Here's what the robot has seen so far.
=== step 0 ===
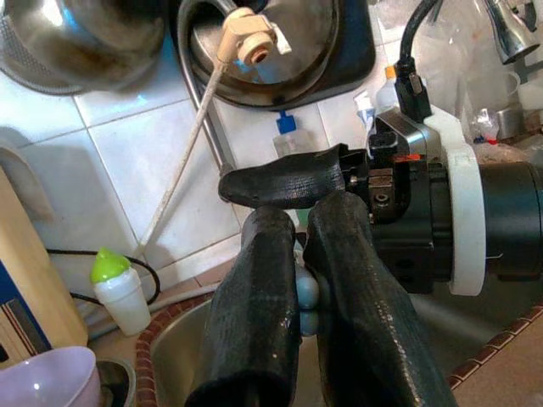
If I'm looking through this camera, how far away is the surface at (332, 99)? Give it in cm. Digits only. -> 66
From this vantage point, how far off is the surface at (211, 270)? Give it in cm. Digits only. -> 57
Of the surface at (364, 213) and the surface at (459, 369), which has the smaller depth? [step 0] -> surface at (364, 213)
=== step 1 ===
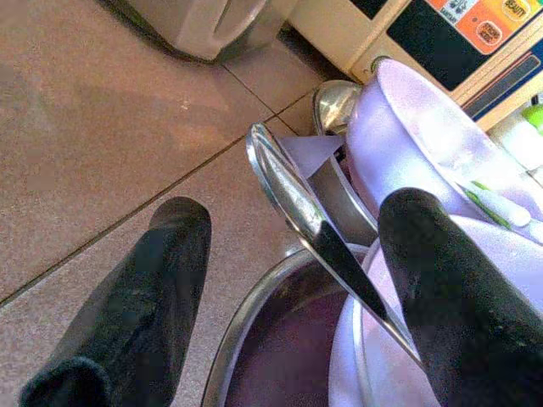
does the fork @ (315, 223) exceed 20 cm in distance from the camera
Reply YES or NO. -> NO.
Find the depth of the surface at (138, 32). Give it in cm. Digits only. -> 21
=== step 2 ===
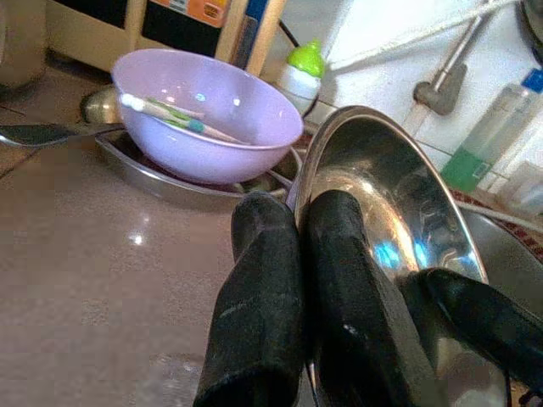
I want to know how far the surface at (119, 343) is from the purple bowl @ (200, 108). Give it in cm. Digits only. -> 21
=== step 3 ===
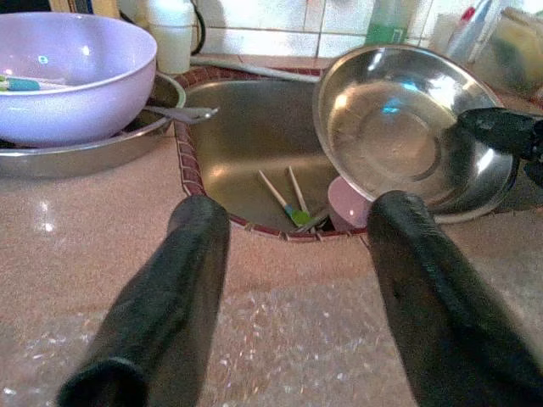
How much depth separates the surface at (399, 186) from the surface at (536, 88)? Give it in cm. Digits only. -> 23
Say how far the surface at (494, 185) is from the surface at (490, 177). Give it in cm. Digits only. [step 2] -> 2
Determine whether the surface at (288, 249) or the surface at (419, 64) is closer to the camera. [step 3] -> surface at (288, 249)
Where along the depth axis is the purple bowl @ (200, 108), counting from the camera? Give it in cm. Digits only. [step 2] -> 30
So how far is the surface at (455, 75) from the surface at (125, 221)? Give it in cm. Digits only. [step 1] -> 26
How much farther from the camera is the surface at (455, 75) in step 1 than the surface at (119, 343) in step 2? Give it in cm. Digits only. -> 11
